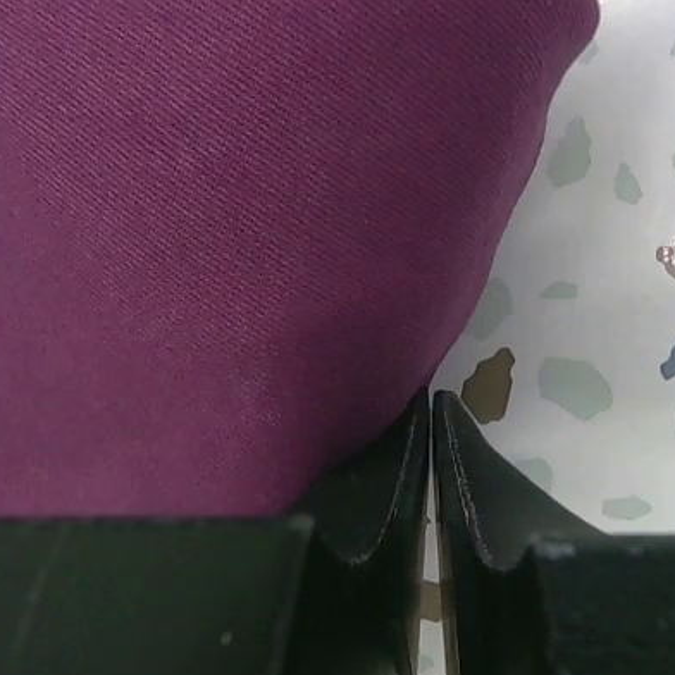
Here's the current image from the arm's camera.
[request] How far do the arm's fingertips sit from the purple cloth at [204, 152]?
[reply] 77 millimeters in a straight line.
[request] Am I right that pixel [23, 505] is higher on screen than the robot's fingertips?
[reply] No.
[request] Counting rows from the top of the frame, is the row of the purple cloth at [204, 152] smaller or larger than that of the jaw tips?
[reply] The row number is smaller for the purple cloth at [204, 152].
